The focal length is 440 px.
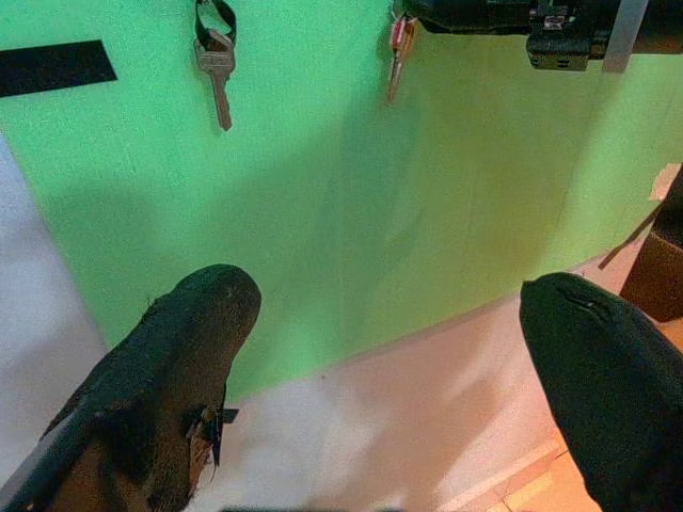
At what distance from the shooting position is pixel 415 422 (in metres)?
0.52

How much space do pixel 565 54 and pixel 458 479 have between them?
72.6cm

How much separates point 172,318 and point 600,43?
20.4cm

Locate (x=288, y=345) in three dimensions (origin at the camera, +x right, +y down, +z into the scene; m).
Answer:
(-0.045, 0.070, 0.339)

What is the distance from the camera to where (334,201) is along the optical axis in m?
0.28

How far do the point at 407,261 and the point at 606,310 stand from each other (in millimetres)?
273

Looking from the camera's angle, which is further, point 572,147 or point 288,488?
point 288,488

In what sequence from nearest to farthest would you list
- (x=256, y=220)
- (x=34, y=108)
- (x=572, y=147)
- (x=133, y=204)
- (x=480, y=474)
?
(x=34, y=108) → (x=133, y=204) → (x=256, y=220) → (x=572, y=147) → (x=480, y=474)

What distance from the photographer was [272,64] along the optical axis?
21.9 centimetres

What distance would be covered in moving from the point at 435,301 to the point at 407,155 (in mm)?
159

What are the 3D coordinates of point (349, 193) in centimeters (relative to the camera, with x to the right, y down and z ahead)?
(0.2, -4.1, 28.7)

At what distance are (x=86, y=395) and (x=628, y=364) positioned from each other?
81mm

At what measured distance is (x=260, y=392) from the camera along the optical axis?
13.99 inches

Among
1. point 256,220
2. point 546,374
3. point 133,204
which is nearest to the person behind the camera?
point 546,374

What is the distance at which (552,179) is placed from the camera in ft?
1.25

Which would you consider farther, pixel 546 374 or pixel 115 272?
pixel 115 272

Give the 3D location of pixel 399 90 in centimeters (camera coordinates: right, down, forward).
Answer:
(3.2, -10.0, 26.1)

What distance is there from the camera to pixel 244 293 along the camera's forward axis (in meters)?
0.09

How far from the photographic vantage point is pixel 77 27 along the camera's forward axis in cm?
17.6

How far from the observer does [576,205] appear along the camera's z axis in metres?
0.42

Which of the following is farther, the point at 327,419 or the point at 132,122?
the point at 327,419

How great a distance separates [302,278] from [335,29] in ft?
0.53

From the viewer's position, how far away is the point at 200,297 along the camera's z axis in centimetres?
8.1
